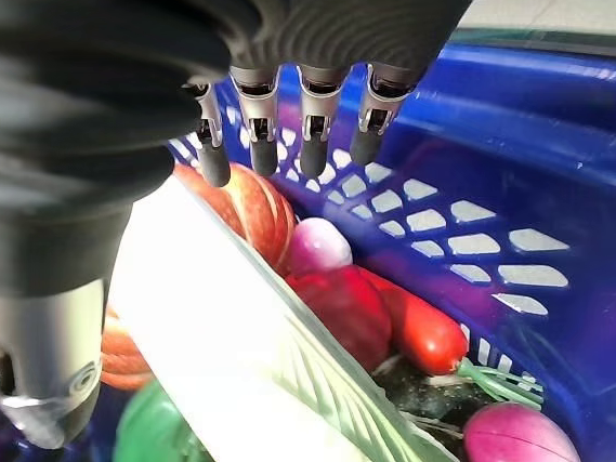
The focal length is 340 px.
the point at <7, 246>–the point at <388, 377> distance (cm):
27.5
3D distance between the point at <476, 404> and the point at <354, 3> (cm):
27.0
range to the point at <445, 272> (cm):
25.3
